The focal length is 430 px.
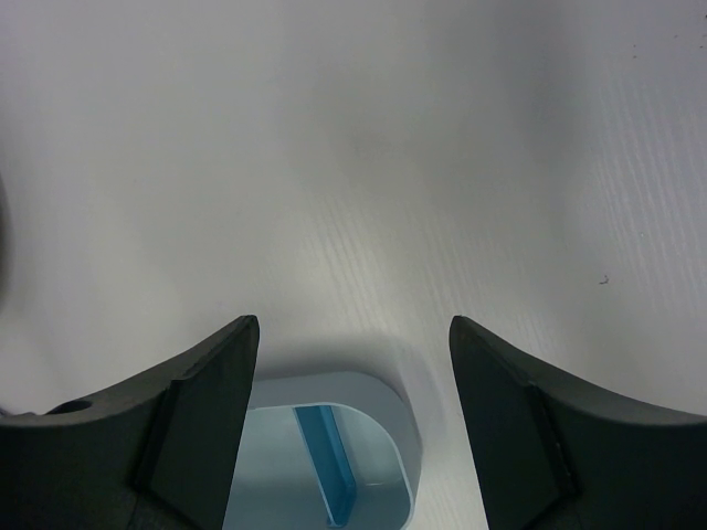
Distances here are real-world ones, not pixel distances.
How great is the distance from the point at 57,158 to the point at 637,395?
0.392 meters

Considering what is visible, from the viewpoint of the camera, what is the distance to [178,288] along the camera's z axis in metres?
0.300

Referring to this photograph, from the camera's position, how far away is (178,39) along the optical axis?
24.5cm

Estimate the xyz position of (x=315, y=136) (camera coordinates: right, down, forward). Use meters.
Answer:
(-0.024, -0.074, 0.239)

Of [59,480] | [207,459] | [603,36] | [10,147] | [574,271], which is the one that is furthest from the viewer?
[10,147]

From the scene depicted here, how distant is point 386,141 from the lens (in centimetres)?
22.9

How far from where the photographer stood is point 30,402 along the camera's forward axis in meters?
0.391

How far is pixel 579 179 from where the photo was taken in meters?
0.208

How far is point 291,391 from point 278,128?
15.6 cm

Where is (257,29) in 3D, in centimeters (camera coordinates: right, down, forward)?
(-5.4, -12.9, 23.1)

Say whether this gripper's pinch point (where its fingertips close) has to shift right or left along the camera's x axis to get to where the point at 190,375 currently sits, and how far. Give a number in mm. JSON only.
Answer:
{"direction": "left", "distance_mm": 34}

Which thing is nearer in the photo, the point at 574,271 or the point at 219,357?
the point at 219,357

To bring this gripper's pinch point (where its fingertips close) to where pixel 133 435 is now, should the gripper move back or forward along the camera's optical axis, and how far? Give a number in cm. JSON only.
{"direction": "back", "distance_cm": 8.2}

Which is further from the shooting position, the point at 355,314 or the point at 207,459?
the point at 355,314

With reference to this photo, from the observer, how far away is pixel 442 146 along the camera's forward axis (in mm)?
222

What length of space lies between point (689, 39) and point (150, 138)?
11.21 inches

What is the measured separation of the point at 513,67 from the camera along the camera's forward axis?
202mm

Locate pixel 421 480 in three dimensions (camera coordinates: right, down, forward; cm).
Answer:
(4.3, 14.2, 29.0)

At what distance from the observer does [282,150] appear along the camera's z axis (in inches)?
9.74

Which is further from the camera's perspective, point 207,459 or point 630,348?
point 630,348

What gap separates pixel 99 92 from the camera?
10.64 inches

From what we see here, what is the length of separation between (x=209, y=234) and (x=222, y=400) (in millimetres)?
188

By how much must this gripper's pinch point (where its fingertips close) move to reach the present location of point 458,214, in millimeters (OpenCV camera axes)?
(55, -49, 80)

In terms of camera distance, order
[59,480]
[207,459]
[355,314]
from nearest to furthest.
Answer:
[59,480] < [207,459] < [355,314]

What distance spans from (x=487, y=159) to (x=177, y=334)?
242 millimetres

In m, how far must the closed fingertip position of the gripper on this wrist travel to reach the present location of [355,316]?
0.118

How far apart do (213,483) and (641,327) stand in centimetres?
21.5
